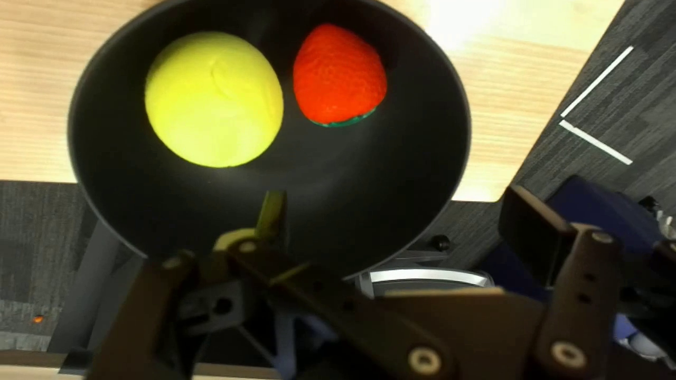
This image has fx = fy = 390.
Operator: Teleop here, how wide is the strawberry so I can set the jaws?
Robot: Approx. 42 millimetres
Operator: What is the true 3D distance from the yellow ball at (214, 100) to the strawberry at (338, 76)?
Robot: Approx. 55 millimetres
Operator: Which of the two, the strawberry or the yellow ball, is further from the camera?
Robot: The strawberry
